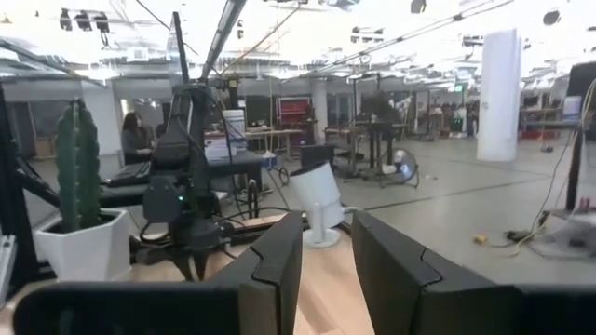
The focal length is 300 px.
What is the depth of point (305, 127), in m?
5.18
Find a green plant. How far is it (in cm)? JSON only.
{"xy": [77, 147], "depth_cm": 53.5}
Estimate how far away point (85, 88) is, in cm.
459.4
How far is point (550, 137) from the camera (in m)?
4.67
